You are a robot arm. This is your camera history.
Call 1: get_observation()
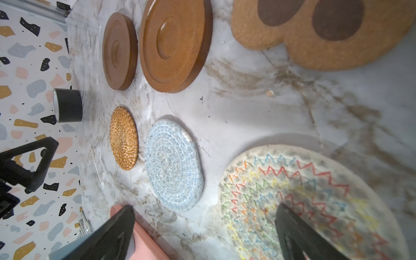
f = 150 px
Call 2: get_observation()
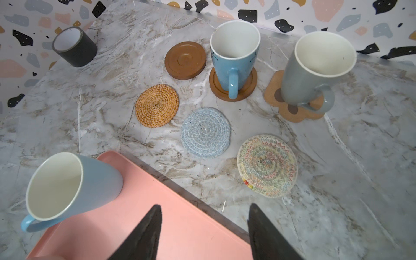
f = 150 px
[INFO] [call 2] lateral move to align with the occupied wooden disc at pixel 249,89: Right 10.2 cm.
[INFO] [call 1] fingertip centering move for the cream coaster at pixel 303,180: Right 6.3 cm and up 1.9 cm.
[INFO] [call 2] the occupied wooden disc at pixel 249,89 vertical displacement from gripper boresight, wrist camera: Up 1.6 cm.
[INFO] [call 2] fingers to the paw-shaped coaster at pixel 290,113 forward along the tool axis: 21.2 cm.
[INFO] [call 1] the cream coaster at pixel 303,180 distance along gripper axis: 0.6 cm.
